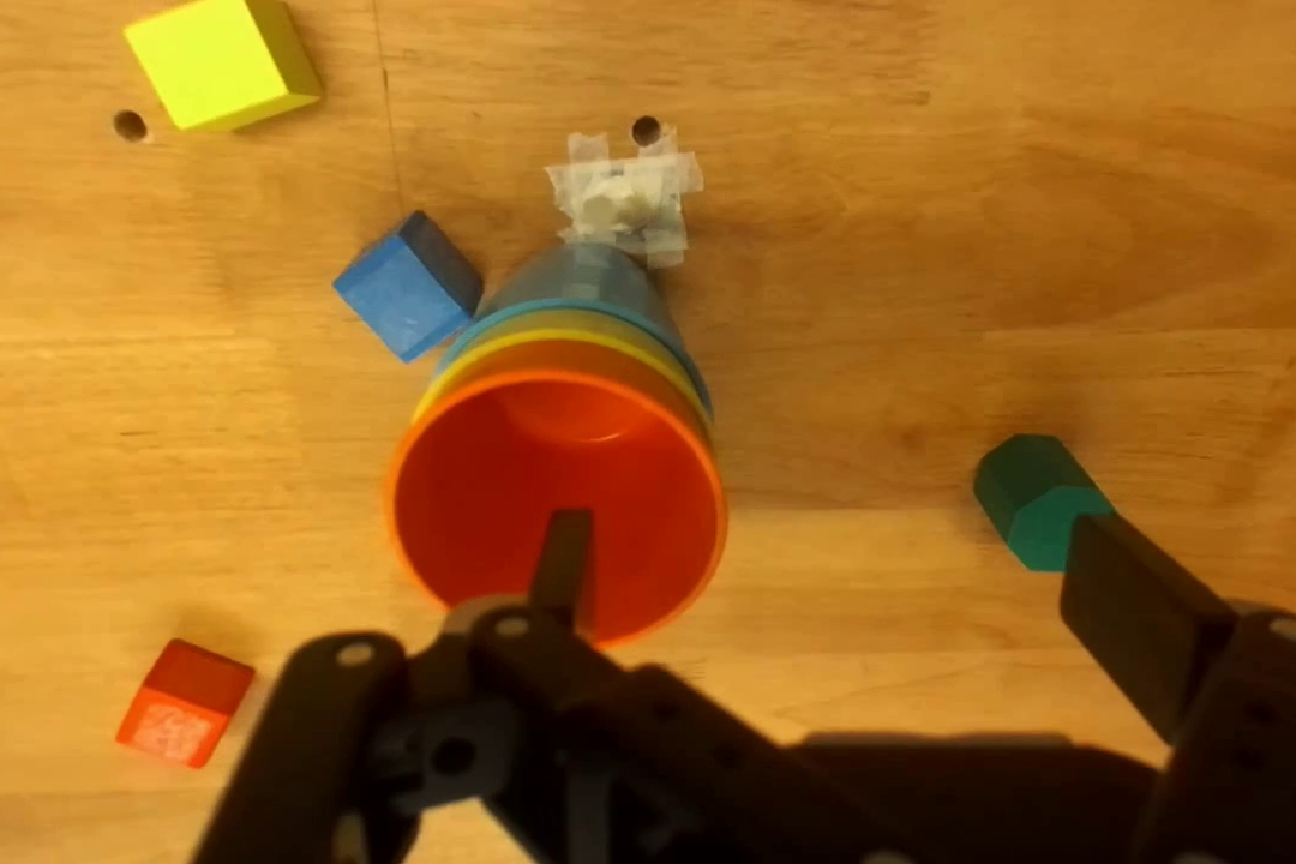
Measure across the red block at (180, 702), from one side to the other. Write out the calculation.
Real size: about 3.5 cm
Opposite edges: (143, 684), (226, 725)
Apparent size = sqrt((226 - 143)^2 + (725 - 684)^2) = 93 px
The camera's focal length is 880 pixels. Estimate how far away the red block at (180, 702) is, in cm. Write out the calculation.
Distance = focal length * real size / apparent size = 880 * 3.5 / 93 = 33.1 cm
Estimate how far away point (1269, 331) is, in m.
0.322
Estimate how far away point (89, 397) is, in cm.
31.8
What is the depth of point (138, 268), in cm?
29.6
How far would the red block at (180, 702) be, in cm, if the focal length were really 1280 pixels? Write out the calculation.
Distance = focal length * real size / apparent size = 1280 * 3.5 / 93 = 48.2 cm
